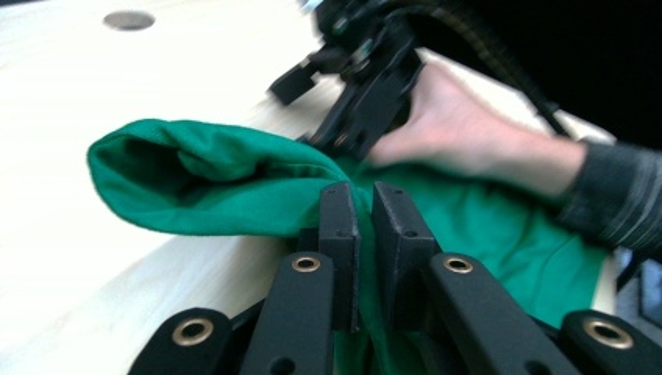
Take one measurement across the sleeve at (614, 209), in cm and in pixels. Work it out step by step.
Real size ~ 7.3 cm
Edge pixels: (607, 245), (629, 145)
Size in the image = sqrt((629 - 607)**2 + (245 - 145)**2) = 102 px
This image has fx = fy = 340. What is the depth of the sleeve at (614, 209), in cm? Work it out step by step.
Depth = focal length * real size / size in the image = 340 * 7.3 / 102 = 24.3 cm
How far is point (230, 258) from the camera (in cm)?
20.3
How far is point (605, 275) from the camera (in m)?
0.235
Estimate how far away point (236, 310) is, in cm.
18.3
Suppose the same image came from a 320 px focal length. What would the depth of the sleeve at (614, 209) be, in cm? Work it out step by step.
Depth = focal length * real size / size in the image = 320 * 7.3 / 102 = 22.9 cm
